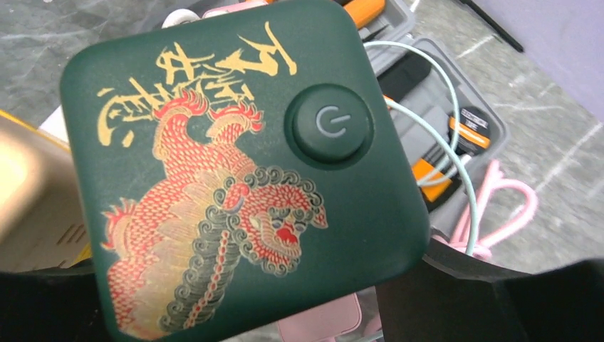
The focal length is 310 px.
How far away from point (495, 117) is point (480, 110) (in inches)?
0.56

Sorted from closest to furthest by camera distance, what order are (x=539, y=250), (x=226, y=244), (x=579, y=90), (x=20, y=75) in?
(x=226, y=244) < (x=20, y=75) < (x=539, y=250) < (x=579, y=90)

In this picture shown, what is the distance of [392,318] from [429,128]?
175mm

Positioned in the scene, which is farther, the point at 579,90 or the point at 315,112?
the point at 579,90

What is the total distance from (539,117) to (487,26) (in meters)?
0.109

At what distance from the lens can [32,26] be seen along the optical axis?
0.732 feet

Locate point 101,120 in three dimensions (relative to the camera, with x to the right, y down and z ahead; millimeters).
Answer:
(-41, -10, 60)

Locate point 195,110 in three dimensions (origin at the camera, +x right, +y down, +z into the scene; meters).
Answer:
(-0.023, -0.012, 0.062)

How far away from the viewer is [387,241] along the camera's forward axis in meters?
0.063

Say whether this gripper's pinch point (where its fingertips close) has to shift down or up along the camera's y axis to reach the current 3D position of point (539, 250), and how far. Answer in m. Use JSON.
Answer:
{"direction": "down", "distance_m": 0.056}

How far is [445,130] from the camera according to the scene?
10.71 inches

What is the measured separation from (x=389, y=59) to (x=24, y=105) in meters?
0.274

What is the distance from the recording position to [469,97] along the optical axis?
0.276m

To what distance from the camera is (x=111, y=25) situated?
0.236 meters

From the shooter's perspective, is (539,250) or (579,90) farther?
(579,90)

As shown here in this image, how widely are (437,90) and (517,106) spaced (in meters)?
0.095

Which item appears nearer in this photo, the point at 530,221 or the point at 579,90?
the point at 530,221

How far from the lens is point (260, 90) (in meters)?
0.064

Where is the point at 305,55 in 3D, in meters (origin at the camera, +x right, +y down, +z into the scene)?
(-0.001, -0.025, 0.067)

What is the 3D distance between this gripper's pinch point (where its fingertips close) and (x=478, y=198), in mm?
169

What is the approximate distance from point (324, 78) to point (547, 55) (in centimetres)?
36.1

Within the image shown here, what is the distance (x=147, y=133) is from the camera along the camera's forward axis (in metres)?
0.060

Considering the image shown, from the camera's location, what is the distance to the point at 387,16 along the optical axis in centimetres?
29.0

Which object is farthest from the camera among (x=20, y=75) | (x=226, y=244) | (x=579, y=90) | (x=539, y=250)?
(x=579, y=90)

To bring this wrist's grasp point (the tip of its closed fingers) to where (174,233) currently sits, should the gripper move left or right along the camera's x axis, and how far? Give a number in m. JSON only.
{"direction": "left", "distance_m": 0.019}

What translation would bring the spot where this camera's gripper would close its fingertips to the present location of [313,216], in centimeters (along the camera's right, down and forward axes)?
(0.7, -0.9, -8.7)

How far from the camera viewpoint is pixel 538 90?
32.0cm
